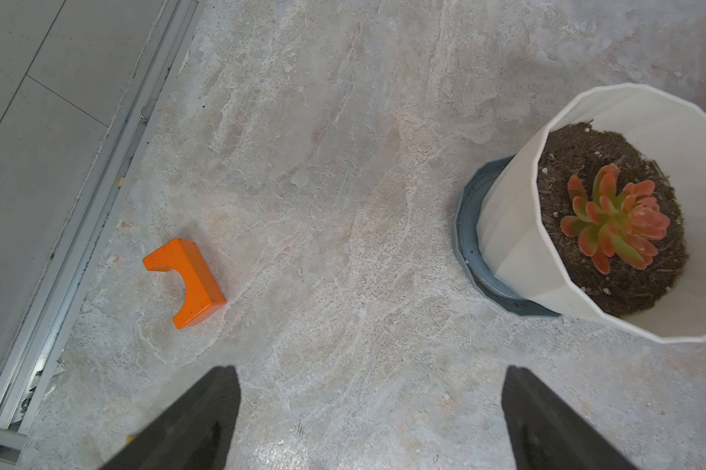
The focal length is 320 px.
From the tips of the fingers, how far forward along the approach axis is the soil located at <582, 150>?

15.7 cm.

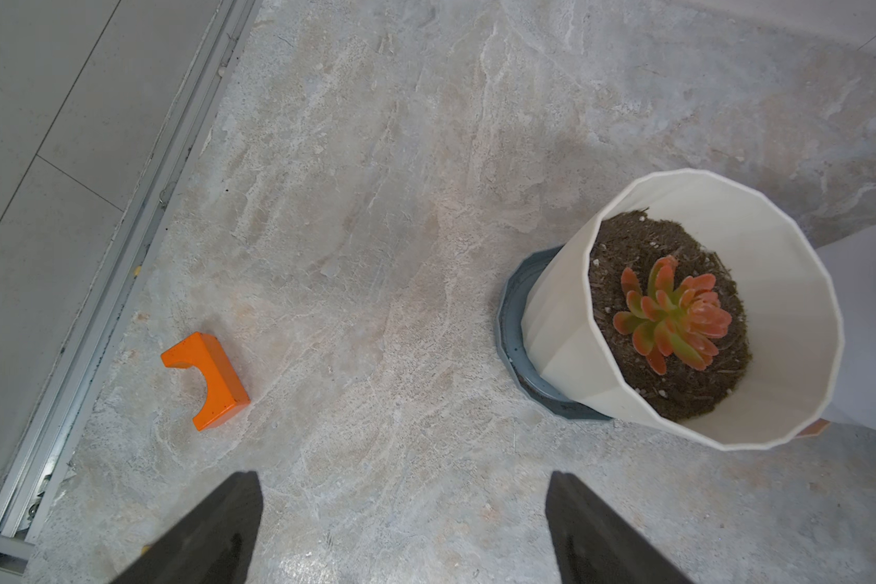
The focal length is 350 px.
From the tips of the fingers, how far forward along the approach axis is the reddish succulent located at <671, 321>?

11.2 cm.

